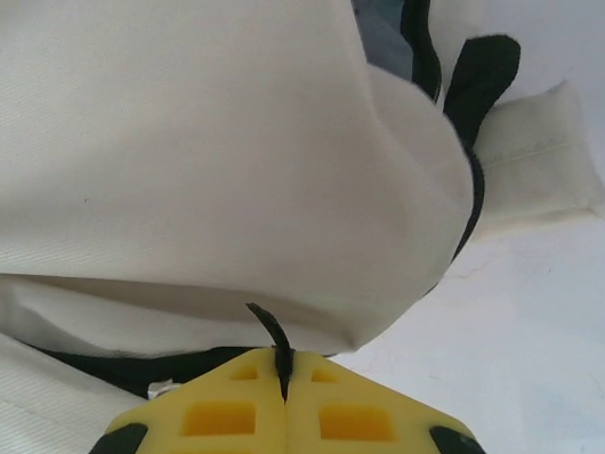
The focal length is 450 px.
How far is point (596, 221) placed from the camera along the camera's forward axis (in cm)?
22.1

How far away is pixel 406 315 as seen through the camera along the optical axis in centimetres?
21.0

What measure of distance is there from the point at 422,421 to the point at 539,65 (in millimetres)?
213

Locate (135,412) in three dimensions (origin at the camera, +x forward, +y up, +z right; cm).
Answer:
(6.7, -2.8, -2.5)

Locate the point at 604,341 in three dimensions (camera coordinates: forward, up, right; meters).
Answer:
(0.219, -0.054, 0.143)

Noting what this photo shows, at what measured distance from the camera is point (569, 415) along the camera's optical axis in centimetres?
21.6

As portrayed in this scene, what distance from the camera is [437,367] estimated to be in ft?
0.691

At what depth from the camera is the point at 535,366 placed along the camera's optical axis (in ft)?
0.705

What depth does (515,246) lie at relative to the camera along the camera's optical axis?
0.216 metres

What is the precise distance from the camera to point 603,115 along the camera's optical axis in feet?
0.736

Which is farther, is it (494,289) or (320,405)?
(494,289)

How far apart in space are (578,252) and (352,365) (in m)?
0.122

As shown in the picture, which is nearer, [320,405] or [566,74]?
[320,405]

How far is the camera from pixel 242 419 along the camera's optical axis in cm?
7.2

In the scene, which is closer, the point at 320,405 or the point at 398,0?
the point at 320,405

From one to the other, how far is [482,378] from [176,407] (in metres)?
0.182

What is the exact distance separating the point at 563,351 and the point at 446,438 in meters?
0.188

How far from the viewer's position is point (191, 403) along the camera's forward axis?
0.231 feet

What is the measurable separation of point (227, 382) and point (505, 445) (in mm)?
187

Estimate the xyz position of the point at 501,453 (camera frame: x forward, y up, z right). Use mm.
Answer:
(212, -104, 92)
